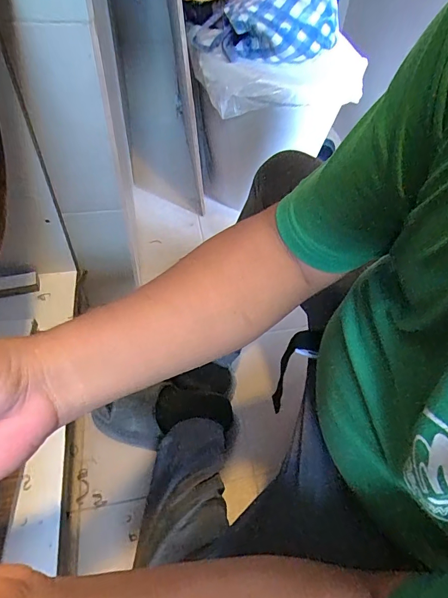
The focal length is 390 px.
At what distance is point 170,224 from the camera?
3.812 ft

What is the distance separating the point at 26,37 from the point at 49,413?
1.893 ft

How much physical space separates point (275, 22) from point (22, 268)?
691 millimetres

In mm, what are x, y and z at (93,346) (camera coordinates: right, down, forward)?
(-88, 32, 266)

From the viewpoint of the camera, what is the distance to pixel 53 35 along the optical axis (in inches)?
22.27

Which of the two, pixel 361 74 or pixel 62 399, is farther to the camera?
pixel 361 74

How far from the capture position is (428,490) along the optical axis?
0.808 ft

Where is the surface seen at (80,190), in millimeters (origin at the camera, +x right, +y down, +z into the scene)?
(-395, -299, 1079)

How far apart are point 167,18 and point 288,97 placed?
592 mm

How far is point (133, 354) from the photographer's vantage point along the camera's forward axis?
27.8cm

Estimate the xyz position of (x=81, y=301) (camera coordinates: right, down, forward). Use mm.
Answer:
(-327, 6, 906)

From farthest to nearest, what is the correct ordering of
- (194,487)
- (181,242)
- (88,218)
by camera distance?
(181,242) → (88,218) → (194,487)

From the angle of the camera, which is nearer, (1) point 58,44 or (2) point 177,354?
(2) point 177,354

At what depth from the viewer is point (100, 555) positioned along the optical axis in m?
0.643

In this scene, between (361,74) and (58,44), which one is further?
(361,74)

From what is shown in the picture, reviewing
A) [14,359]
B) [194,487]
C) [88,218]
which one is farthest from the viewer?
[88,218]

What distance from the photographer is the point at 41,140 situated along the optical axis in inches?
34.54

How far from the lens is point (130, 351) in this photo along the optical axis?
10.90 inches

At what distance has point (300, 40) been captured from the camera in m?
0.778

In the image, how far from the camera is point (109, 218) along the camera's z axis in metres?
1.017

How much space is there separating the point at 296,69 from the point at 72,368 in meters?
0.804

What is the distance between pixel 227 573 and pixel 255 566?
27 millimetres

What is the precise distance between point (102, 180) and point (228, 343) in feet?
2.919
